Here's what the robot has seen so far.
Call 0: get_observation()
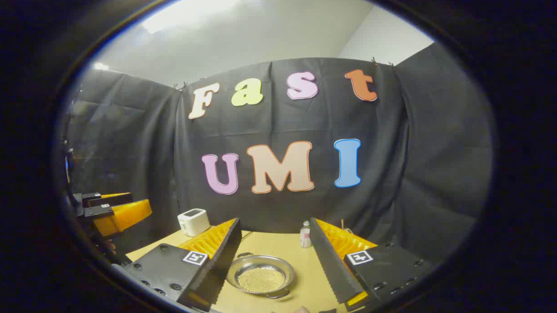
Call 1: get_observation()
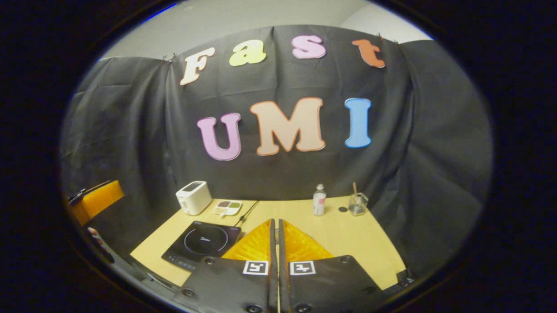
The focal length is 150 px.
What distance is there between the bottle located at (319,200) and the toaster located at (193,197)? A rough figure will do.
25 inches.
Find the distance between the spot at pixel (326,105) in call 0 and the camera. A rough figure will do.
31 inches.
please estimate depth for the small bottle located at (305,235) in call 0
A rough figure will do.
24 inches.
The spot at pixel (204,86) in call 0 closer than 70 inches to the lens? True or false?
True.
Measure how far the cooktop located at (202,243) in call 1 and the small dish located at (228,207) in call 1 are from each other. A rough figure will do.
13 inches.
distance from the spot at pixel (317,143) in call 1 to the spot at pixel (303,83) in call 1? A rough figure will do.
15 inches.
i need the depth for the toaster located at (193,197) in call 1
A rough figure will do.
24 inches.
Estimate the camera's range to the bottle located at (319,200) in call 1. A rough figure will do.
25 inches.
